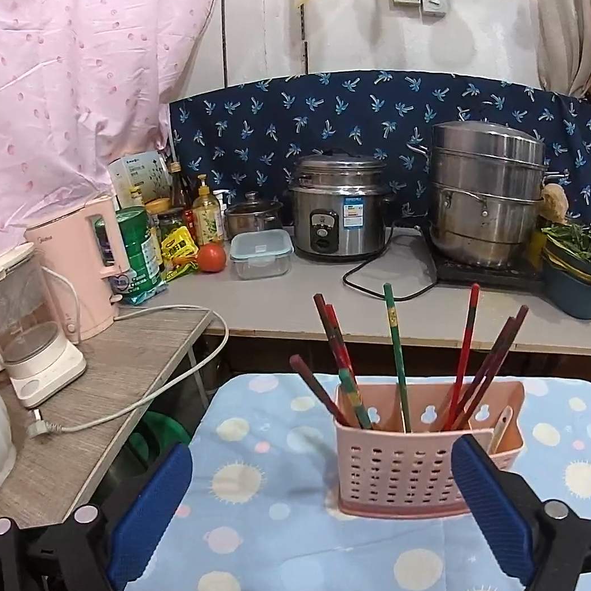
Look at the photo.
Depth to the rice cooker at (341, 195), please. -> around 75.6 centimeters
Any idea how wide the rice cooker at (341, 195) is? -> around 24.0 centimeters
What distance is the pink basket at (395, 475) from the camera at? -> around 30.6 centimeters
